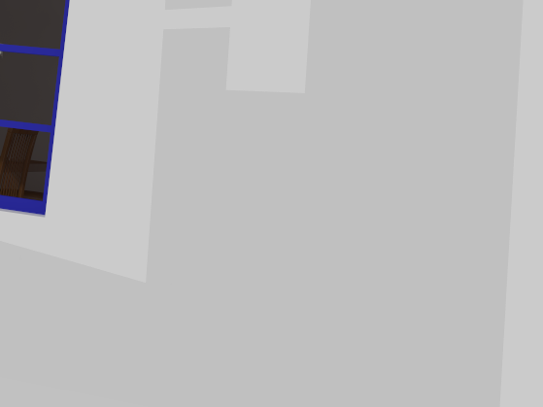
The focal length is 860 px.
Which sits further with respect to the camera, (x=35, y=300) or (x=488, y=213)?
(x=35, y=300)

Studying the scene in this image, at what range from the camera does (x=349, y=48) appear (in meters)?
3.39

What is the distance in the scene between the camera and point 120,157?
3573mm

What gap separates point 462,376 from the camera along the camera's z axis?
338 cm

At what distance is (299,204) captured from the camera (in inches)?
136

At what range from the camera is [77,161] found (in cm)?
361

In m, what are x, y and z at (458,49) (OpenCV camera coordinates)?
(0.71, -0.59, 3.32)

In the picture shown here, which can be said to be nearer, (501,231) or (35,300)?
(501,231)

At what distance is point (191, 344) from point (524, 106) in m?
1.60

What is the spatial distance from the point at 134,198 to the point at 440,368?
1.38 meters

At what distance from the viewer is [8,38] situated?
9162mm

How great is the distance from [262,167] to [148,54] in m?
0.67

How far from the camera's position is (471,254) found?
3352mm

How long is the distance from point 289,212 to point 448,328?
2.44ft

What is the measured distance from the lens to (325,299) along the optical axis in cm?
346

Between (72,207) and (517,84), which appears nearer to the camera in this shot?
(517,84)

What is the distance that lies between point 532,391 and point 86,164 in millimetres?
1961

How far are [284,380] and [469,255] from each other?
875 millimetres

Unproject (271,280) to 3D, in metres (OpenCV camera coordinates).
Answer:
(0.00, 0.31, 3.49)

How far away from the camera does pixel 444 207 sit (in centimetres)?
336

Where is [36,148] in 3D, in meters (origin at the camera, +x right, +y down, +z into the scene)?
(-2.55, -0.59, 9.17)
